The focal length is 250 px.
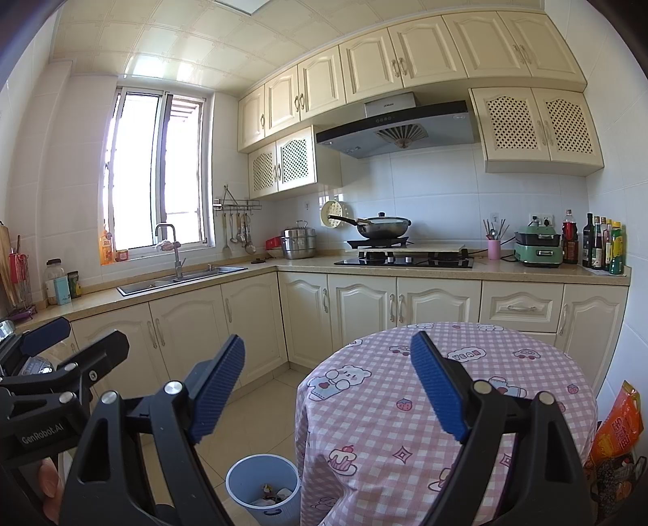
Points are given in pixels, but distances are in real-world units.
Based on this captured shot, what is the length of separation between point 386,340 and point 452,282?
580 millimetres

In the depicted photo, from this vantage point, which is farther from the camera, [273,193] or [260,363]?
[273,193]

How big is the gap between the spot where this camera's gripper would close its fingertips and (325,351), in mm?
1462

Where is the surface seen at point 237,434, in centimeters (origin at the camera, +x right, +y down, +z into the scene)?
(-47.2, 86.5, 104.9)

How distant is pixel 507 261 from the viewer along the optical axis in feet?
3.523

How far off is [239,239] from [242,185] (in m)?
0.482

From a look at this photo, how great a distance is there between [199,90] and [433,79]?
187.5 centimetres

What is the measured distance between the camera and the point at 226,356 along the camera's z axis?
0.097 m

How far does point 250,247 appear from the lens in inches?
82.02

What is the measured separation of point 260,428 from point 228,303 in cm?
72.2

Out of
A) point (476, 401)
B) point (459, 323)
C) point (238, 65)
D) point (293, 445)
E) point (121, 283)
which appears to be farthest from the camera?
point (238, 65)

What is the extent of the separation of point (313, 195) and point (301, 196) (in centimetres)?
13.5

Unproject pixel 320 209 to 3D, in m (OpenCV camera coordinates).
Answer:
(-0.054, -0.510, 2.043)

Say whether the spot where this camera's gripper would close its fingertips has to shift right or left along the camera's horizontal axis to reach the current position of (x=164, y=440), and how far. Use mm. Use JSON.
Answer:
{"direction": "left", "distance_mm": 48}

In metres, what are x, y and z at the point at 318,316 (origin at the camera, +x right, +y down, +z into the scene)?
(-0.046, 0.275, 1.490)

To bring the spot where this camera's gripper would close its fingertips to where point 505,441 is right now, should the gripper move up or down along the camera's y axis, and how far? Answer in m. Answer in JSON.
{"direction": "down", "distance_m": 0.192}

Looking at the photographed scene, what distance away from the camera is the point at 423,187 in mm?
1531

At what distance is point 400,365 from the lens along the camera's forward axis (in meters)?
0.476

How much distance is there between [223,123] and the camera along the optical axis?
1.774 m

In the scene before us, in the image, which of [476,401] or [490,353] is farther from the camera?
[490,353]

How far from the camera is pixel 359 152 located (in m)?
1.628

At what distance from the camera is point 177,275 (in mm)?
1443

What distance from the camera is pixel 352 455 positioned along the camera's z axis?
0.846 feet

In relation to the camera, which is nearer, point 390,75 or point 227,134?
point 390,75

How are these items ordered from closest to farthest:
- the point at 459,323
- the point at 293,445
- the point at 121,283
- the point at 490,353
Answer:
the point at 490,353 < the point at 459,323 < the point at 293,445 < the point at 121,283

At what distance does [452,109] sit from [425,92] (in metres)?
0.303

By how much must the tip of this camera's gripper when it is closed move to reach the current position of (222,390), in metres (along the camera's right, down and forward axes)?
(-0.044, 0.013, -0.041)
